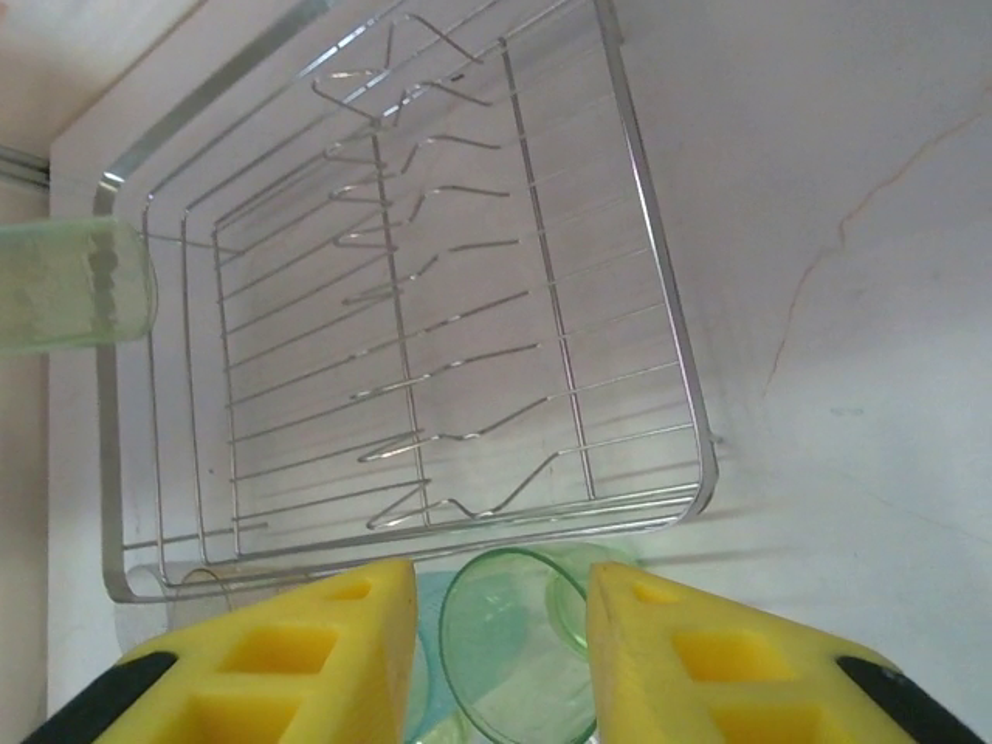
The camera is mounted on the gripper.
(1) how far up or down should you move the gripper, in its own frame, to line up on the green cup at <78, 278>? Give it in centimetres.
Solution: 4.4 cm down.
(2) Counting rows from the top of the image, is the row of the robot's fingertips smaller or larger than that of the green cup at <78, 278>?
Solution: Larger.
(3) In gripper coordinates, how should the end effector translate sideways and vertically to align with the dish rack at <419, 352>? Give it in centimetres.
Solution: 5.4 cm left, then 10.1 cm down.
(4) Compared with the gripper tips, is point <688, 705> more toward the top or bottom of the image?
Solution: Bottom.
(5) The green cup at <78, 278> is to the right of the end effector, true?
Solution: No.
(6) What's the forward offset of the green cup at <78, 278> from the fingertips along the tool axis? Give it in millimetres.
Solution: 290 mm.
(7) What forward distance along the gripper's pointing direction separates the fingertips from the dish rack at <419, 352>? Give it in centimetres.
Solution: 30.4 cm.
